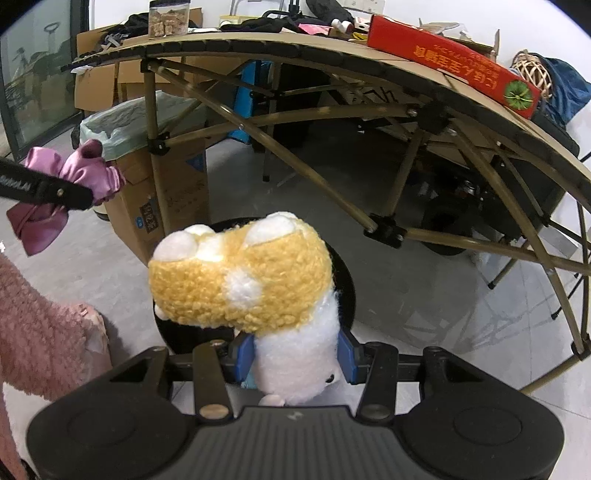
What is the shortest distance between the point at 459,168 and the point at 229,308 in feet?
2.65

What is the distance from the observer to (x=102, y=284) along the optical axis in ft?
1.80

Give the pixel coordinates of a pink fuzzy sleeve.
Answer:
(40, 325)

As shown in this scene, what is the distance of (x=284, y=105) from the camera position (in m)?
0.69

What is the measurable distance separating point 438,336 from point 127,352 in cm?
70.0

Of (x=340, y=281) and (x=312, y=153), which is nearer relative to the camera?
(x=340, y=281)

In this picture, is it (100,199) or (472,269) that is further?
(472,269)

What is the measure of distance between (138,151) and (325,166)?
74.7 centimetres

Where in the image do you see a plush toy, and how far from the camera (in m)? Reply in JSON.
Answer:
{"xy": [243, 277], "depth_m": 0.108}

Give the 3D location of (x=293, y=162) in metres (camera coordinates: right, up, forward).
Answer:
(-0.004, 0.121, 0.301)

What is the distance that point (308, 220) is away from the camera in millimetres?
784

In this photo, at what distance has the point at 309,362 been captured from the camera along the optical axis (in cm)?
12.2

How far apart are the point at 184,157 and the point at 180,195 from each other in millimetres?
91

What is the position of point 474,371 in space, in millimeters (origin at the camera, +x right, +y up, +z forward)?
(55, -32, 67)

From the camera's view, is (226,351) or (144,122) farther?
(144,122)

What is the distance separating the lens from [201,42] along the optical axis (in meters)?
0.16

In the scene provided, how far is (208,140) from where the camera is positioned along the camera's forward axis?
982 mm

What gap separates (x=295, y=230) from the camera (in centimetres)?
10.9

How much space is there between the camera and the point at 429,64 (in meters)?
0.34
